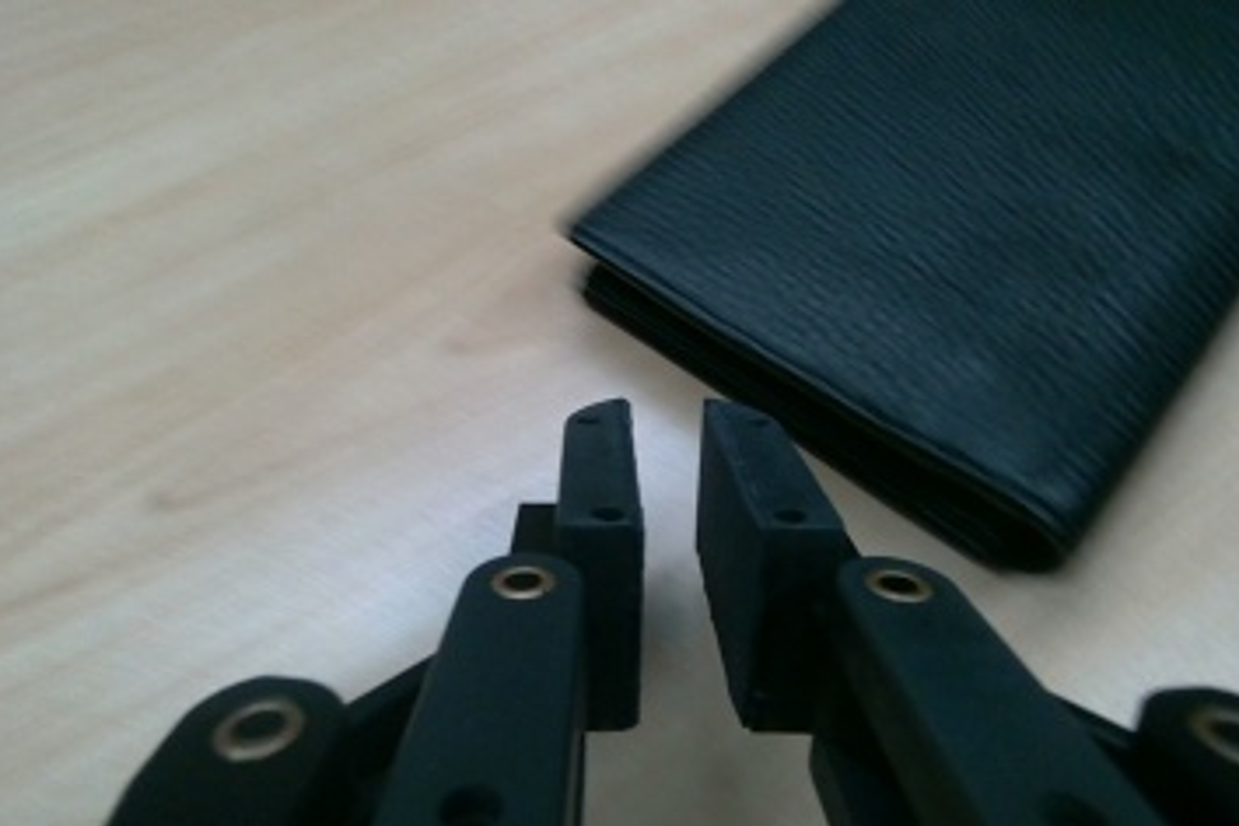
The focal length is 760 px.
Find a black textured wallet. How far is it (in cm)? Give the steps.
Pixel: (932, 246)
Opposite edges: (794, 45), (1215, 322)
Size in pixels = sqrt((1215 - 794)^2 + (322 - 45)^2) = 504 px
True size ≈ 9.7 cm
Depth = focal length * true size / size in pixels = 760 * 9.7 / 504 = 14.6 cm
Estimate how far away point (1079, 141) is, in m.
0.146
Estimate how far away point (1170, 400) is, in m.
0.122
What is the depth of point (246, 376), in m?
0.145
